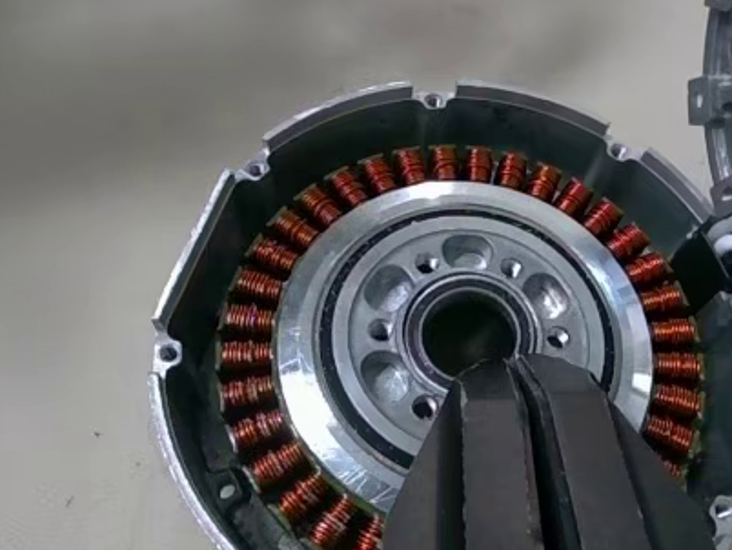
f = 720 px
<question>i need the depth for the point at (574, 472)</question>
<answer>6.8 cm</answer>
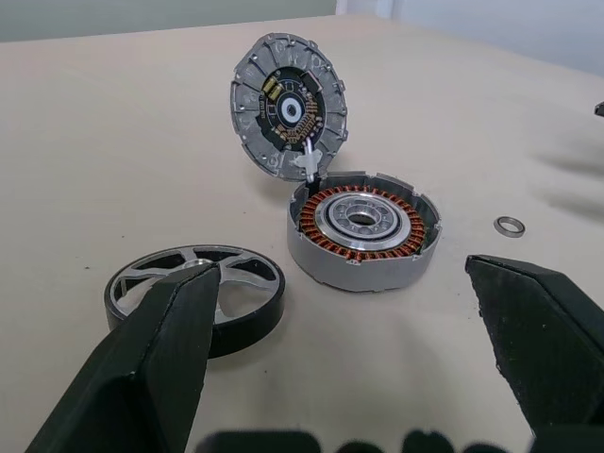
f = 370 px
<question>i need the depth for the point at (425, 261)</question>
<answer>19.8 cm</answer>
